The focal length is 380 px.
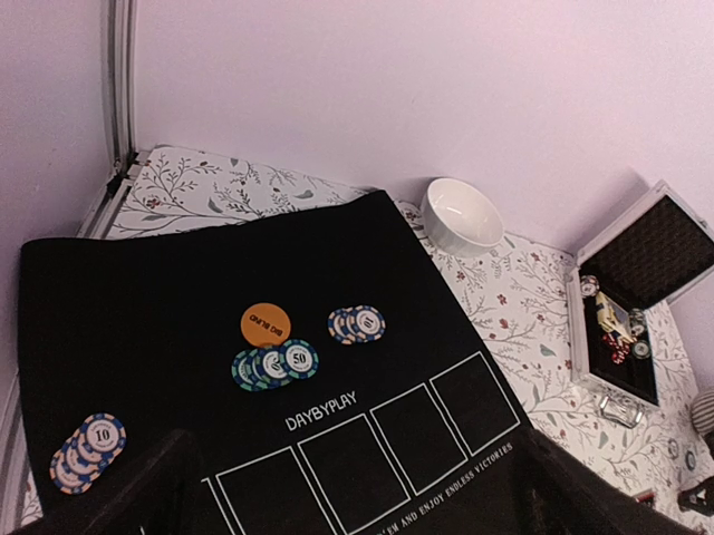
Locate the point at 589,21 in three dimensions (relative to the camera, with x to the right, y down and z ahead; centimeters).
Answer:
(26.7, -27.2, 31.1)

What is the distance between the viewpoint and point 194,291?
35.3 centimetres

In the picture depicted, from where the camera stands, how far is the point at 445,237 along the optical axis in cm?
45.9

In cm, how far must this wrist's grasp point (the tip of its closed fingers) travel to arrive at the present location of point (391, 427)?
27.0

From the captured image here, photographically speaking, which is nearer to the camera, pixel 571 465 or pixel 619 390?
pixel 571 465

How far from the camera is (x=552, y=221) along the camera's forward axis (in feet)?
1.873

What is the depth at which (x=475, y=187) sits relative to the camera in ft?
1.713

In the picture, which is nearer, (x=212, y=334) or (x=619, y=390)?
(x=212, y=334)

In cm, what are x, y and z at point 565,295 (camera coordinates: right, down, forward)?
(34.9, 5.4, 55.8)

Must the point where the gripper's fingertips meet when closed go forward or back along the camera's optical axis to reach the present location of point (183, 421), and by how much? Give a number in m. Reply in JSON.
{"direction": "forward", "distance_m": 0.186}

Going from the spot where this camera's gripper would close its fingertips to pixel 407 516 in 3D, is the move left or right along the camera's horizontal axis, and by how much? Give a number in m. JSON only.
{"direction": "right", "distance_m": 0.050}

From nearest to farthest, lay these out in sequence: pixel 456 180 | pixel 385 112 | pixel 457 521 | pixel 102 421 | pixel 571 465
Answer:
pixel 571 465 → pixel 102 421 → pixel 457 521 → pixel 385 112 → pixel 456 180

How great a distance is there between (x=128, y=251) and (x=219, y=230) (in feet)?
0.340

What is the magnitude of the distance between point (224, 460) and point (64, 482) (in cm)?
14.1

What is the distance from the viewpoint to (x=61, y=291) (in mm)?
283

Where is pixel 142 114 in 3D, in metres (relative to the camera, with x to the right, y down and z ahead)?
(-0.271, -0.192, 0.414)

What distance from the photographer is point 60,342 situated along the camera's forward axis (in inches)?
10.44

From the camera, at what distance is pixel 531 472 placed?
80mm

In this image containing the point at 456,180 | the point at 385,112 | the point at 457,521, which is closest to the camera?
the point at 457,521

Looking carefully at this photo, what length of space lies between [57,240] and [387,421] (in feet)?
1.204

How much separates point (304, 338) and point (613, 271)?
21.04 inches

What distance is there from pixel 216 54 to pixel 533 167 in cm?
43.7

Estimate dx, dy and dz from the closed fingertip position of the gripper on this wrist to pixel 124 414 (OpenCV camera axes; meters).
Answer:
(-0.192, 0.075, 0.169)

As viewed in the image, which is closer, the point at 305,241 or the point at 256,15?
the point at 256,15

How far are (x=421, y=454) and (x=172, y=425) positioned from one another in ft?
0.753

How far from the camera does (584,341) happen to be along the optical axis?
1.530 feet

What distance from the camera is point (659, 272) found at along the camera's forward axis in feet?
1.657
